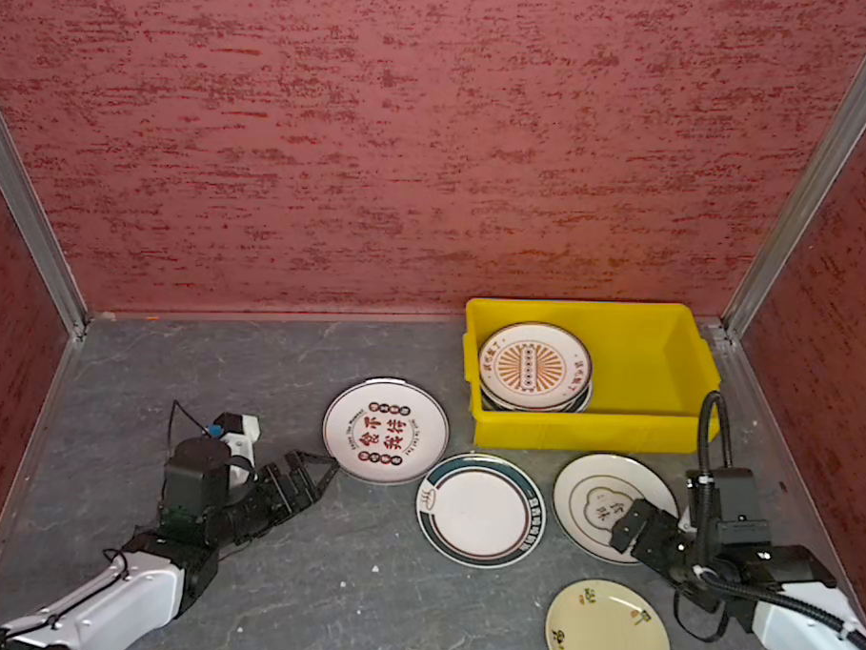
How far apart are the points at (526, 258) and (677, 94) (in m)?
0.333
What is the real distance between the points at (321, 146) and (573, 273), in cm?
49.4
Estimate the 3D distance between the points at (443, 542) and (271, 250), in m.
0.561
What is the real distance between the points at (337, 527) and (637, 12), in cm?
78.4
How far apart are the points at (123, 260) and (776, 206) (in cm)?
108.3
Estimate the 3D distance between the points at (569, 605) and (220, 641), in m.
0.452
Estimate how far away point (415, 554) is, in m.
0.955
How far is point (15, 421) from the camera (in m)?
1.092
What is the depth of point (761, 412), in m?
1.196
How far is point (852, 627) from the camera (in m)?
0.529
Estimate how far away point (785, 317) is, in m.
1.161
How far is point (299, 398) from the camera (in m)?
1.133
